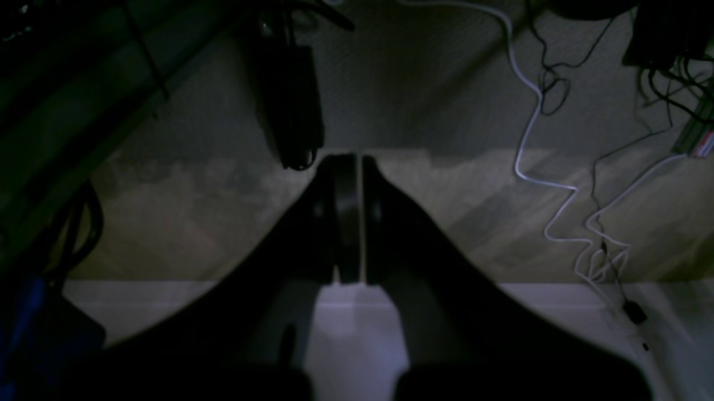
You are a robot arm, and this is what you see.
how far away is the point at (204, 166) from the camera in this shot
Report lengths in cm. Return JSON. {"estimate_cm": 72.5}
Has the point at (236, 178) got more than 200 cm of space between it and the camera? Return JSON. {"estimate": false}
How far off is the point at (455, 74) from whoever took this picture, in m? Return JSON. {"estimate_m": 0.563}
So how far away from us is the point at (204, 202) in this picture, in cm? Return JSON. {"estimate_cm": 81.2}
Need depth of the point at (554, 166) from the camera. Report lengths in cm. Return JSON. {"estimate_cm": 74.5}
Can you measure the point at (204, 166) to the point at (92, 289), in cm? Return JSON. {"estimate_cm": 90.9}
